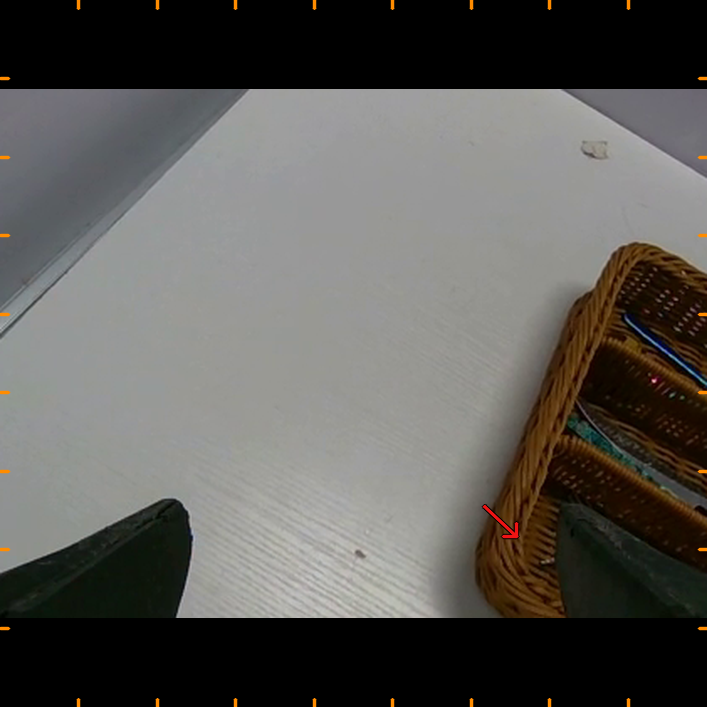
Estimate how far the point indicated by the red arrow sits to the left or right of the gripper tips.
Right: 7.2 cm.
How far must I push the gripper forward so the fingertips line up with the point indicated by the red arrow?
10.8 cm.
